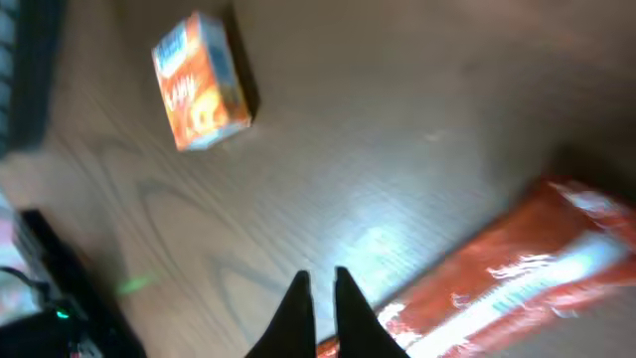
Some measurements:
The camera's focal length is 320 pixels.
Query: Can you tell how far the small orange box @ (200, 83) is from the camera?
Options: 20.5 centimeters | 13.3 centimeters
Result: 20.5 centimeters
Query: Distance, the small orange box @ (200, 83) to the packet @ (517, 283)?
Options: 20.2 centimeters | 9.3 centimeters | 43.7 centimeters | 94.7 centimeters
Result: 20.2 centimeters
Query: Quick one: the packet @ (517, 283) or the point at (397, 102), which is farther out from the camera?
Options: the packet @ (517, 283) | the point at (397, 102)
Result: the point at (397, 102)
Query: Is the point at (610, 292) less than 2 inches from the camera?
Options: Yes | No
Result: No
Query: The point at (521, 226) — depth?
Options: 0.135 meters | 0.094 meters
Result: 0.135 meters
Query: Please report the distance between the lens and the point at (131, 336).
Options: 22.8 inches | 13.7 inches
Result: 13.7 inches
